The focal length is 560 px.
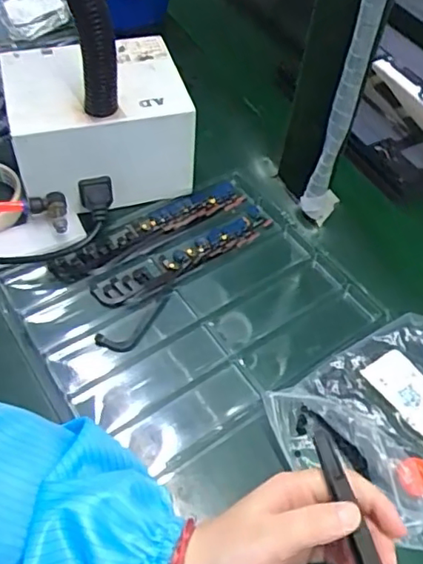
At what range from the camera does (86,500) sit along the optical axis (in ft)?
1.00

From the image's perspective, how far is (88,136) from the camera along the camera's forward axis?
46.9 centimetres

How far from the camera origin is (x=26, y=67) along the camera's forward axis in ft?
1.67

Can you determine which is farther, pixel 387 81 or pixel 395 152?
pixel 387 81

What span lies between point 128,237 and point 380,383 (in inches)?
9.95

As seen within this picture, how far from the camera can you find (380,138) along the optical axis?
0.62 metres

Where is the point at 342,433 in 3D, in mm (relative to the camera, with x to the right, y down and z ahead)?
(95, 109, 413)

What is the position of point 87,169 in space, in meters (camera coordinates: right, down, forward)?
(-0.112, -0.101, 0.500)

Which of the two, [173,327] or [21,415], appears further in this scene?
[173,327]

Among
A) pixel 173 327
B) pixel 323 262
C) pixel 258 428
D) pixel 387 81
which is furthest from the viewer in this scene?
pixel 387 81

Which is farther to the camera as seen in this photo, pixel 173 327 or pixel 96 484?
pixel 173 327

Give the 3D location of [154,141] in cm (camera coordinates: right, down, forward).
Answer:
(-5.0, -12.2, 48.2)

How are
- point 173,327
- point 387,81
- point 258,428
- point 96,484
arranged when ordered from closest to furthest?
point 96,484, point 258,428, point 173,327, point 387,81

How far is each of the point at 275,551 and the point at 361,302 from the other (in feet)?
0.84

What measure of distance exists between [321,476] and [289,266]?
22.6 cm

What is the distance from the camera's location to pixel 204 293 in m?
0.49

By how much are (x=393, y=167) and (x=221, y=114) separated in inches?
8.05

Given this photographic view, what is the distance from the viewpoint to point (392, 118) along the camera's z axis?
0.64 metres

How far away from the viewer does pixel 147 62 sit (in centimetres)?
52.3

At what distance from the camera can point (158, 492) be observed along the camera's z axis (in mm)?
348

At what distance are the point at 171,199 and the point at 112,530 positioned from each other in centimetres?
32.4

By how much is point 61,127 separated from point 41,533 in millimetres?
306

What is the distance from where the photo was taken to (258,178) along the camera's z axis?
1.935ft
